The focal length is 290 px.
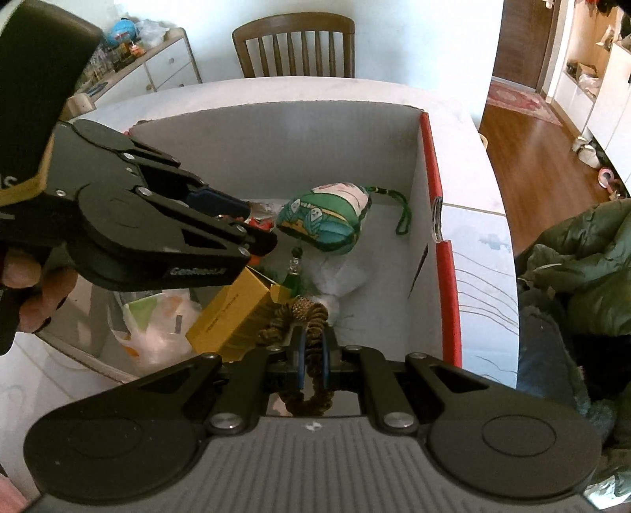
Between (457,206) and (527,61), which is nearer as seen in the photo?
(457,206)

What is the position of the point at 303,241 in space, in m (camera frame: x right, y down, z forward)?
(-0.007, -0.015, 0.207)

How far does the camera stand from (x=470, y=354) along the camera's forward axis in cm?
19.3

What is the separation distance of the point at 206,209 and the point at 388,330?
156 millimetres

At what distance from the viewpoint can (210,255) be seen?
113 millimetres

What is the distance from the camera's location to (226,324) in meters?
0.187

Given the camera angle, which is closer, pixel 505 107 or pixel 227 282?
pixel 227 282

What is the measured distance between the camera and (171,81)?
95.3 centimetres

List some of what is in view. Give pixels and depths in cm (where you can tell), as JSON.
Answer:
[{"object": "yellow carton", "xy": [233, 312], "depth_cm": 18.8}, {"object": "brown beaded bracelet", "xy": [294, 316]}, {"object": "wooden chair", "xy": [294, 45], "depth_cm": 88.6}, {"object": "green patterned pouch", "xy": [323, 221], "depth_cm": 18.0}]

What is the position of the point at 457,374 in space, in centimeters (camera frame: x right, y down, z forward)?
(4.1, 3.2, 7.2)

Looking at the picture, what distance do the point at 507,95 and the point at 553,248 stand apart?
2.161 metres

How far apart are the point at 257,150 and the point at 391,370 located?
0.225 m

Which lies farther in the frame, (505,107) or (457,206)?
(505,107)

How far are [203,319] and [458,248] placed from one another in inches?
8.70

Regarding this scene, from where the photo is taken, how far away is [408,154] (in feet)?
0.727

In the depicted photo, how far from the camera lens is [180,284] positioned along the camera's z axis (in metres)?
0.108

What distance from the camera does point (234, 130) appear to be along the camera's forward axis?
232mm

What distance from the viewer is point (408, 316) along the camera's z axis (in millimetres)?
215
